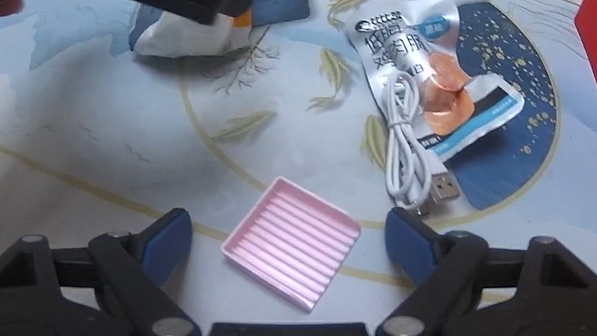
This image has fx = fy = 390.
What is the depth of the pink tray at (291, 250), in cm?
16.0
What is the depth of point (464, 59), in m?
0.235
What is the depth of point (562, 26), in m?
0.268
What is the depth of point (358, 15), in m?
0.263
